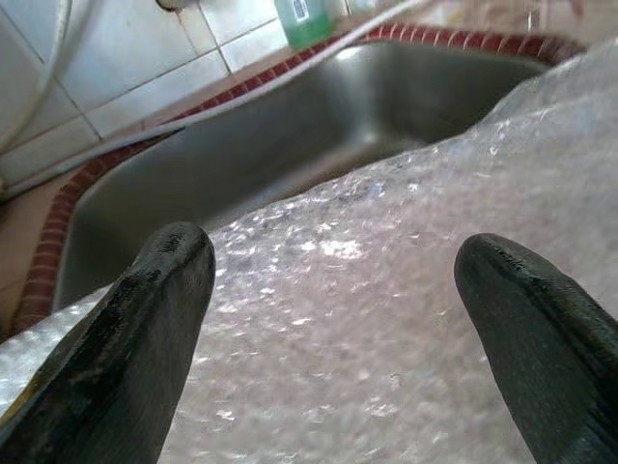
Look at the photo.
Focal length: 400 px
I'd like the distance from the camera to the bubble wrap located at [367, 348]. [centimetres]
Maybe 11.5cm.
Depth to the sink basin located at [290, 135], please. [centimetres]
50.2cm.
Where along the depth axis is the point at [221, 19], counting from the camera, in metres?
Around 0.501m.
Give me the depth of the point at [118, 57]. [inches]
Depth: 18.6in.
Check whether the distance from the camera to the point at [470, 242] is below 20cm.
Yes
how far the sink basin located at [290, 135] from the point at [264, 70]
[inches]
About 3.6in, straight-line.
